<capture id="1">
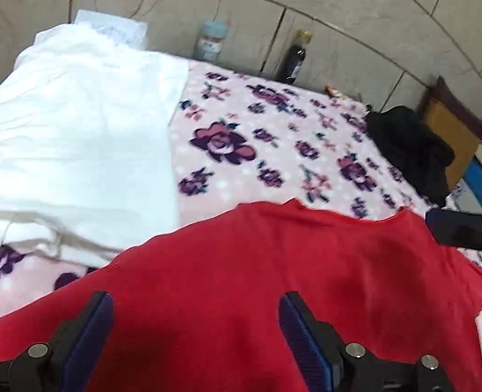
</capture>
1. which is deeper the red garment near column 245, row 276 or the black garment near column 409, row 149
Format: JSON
{"answer": "black garment"}
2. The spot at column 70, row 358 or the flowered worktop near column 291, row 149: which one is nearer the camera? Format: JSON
{"answer": "spot at column 70, row 358"}
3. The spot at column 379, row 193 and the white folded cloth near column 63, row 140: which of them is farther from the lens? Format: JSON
{"answer": "spot at column 379, row 193"}
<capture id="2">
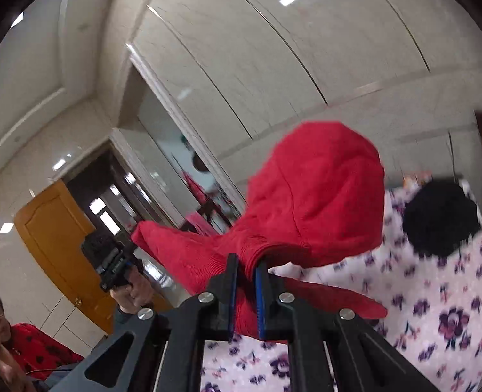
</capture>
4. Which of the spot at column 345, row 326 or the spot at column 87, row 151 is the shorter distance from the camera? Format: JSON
{"answer": "spot at column 345, row 326"}
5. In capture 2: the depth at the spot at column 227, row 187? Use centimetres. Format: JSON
{"answer_cm": 123.3}
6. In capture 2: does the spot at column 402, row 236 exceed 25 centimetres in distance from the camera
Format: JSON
{"answer": true}
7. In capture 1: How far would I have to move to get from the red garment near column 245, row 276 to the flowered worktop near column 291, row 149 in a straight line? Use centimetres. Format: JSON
{"answer_cm": 21.1}
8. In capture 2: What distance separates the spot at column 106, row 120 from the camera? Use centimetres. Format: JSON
{"answer_cm": 185.7}
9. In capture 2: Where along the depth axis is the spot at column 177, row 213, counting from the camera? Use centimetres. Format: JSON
{"answer_cm": 222.8}
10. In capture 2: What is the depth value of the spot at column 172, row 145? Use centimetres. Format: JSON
{"answer_cm": 238.7}
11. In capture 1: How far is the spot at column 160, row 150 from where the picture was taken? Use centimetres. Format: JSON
{"answer_cm": 24.8}
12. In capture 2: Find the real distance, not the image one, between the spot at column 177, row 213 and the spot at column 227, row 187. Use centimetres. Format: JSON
{"answer_cm": 121.9}
